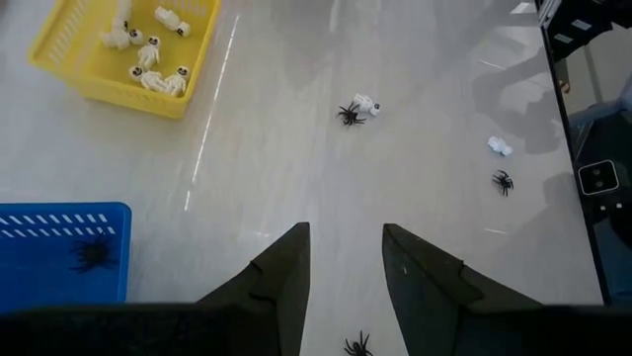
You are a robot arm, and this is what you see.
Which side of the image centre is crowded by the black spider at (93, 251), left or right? left
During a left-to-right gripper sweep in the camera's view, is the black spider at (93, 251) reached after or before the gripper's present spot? before
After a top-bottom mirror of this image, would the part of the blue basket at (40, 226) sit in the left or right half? left
